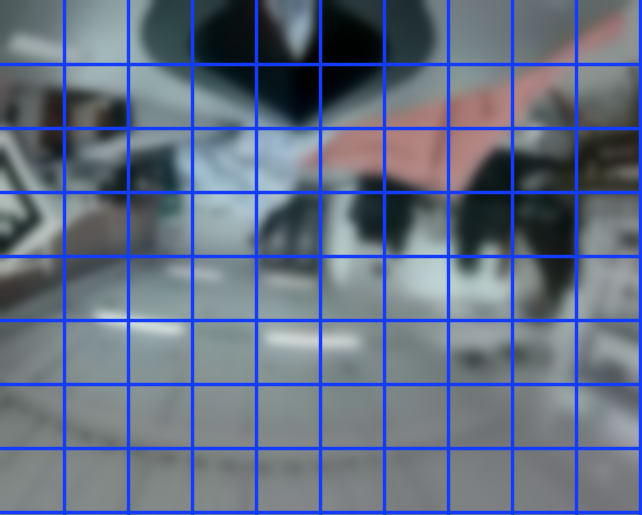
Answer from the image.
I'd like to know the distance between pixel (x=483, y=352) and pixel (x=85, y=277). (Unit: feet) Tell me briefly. Looks like 25.8 ft.
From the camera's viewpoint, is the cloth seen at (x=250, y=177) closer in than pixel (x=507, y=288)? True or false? True
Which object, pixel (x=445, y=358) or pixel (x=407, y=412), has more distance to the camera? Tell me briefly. Pixel (x=445, y=358) is further away.
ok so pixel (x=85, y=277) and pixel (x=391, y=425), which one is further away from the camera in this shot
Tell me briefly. pixel (x=85, y=277)
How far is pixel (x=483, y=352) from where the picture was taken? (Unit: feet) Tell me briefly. I'd estimate 14.9 ft.
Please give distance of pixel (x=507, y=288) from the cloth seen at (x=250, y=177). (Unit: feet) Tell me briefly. Best guess: 21.8 ft.
